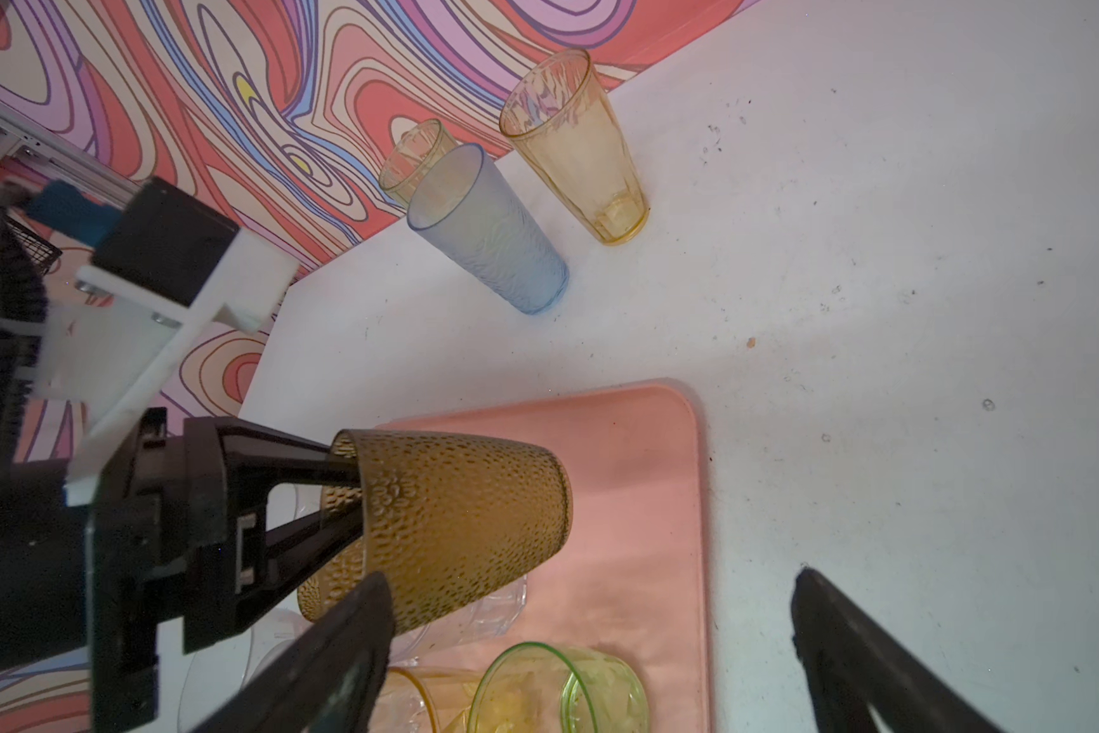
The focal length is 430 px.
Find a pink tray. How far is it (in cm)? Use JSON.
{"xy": [619, 591], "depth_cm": 27.4}
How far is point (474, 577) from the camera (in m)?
0.172
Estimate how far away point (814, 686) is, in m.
0.085
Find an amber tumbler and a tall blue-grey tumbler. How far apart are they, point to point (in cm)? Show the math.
Amber tumbler: pixel (556, 118), depth ≈ 29.6 cm
Tall blue-grey tumbler: pixel (467, 213), depth ≈ 31.8 cm
Gap across the image ≈ 8.8 cm
Depth gap = 31.8 − 29.6 = 2.2 cm
Straight-line distance = √(gap across the image² + depth gap²) = √(8.8² + 2.2²) = 9.1 cm
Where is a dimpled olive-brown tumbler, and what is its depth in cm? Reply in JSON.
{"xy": [467, 501], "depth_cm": 17.1}
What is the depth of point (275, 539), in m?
0.187
